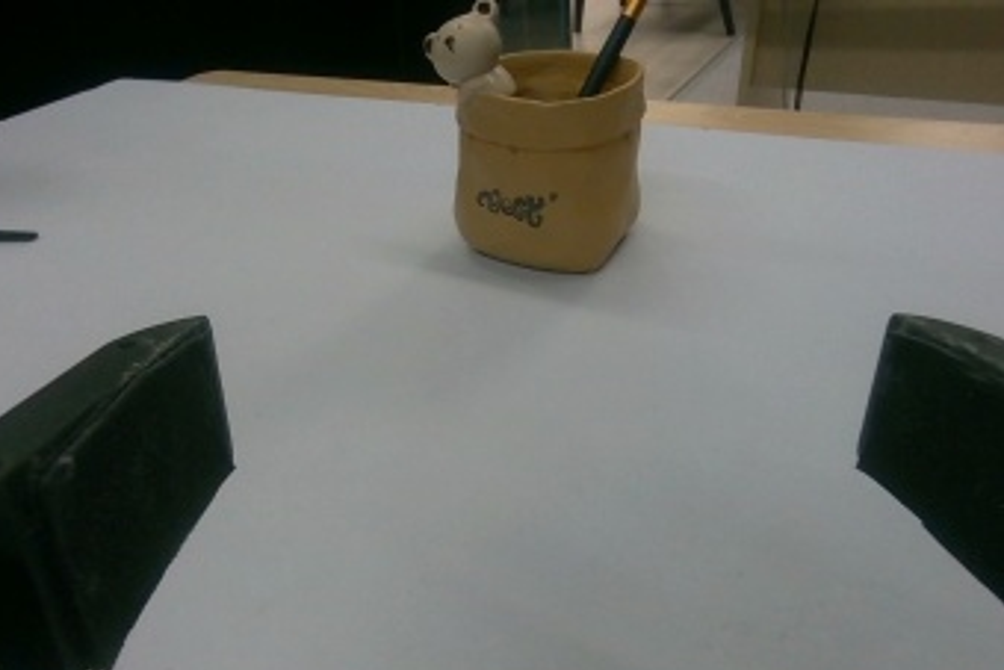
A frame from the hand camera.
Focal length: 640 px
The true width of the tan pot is 0.07 meters.
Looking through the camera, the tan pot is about 0.25 meters away.
